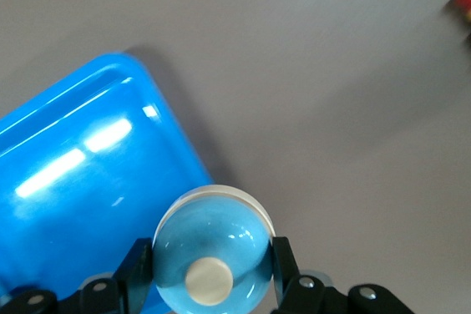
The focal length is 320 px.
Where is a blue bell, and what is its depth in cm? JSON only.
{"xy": [210, 265], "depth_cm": 12.9}
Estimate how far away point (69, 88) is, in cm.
30.6
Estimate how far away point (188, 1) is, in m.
0.315
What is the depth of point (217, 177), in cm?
34.7
